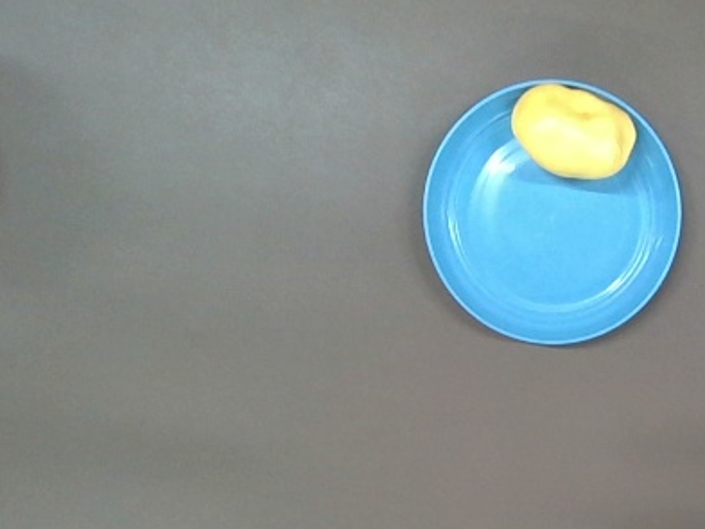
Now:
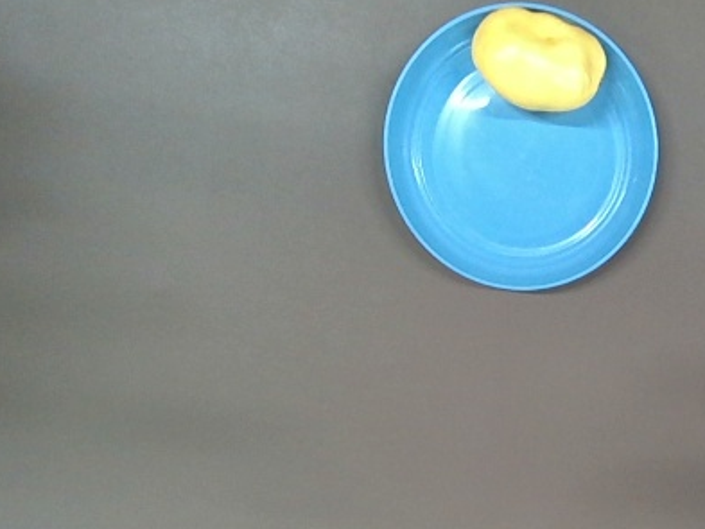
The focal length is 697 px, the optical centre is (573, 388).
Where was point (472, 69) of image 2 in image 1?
[511, 137]
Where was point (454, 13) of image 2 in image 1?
[498, 86]
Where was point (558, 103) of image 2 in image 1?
[590, 171]
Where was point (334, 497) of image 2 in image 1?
out of view
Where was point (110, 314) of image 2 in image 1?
[147, 352]
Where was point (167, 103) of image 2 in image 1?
[221, 157]
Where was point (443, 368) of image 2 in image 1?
[466, 416]
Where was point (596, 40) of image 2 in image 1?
[628, 116]
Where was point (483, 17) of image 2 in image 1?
[524, 91]
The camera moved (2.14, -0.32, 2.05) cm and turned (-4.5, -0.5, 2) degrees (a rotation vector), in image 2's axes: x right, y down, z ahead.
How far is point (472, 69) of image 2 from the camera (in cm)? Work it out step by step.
Match in image 1: (511, 137)
Lens distortion: small
Without the rotation = (511, 137) rotated by (4.5, 0.5, -2) degrees = (505, 76)
Disparity in x = 505 - 472 = 33 px
Pixels from centre = 505 - 573 = -68 px
Depth = (focal length * move right - pixels from centre * move ahead) / disparity = (697 * 2.14 - (-68) * 2.05) / 33 = (1491.58 - (-139.4)) / 33 = 1630.98 / 33 = 49.4 cm
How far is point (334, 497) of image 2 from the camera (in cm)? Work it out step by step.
Match in image 1: out of view, so can't triangulate
Depth by eye: about 61.0 cm
